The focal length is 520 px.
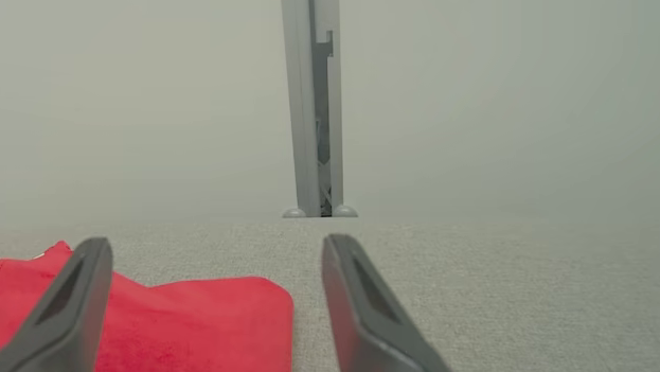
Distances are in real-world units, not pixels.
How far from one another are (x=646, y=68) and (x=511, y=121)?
0.502 feet

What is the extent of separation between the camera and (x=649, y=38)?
0.69m

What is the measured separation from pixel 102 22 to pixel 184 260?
1.565ft

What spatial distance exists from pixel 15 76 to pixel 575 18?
775 millimetres

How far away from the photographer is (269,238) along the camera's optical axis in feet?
1.46

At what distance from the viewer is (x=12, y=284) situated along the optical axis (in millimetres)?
289

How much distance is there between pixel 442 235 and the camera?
0.45 meters

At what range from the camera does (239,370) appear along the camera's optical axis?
254 mm

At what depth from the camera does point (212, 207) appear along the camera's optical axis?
812 mm

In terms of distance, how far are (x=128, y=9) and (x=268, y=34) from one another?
7.99 inches

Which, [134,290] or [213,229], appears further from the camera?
[213,229]

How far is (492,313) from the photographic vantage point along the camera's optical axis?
338 millimetres

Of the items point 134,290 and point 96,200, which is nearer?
point 134,290

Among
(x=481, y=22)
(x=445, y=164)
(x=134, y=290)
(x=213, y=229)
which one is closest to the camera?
(x=134, y=290)

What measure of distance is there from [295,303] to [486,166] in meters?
0.49

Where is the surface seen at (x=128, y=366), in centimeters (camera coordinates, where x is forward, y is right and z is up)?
(23.8, -9.7, -8.8)

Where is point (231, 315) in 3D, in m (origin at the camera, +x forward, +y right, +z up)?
(0.292, -0.055, -0.074)

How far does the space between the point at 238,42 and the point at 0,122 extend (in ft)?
1.41

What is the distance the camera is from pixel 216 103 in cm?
75.4

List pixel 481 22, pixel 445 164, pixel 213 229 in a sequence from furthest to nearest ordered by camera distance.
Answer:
pixel 445 164, pixel 481 22, pixel 213 229

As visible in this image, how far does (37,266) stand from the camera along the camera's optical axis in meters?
0.30

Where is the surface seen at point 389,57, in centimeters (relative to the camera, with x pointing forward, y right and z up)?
(72.2, 7.3, 16.6)

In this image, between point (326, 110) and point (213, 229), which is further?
point (326, 110)
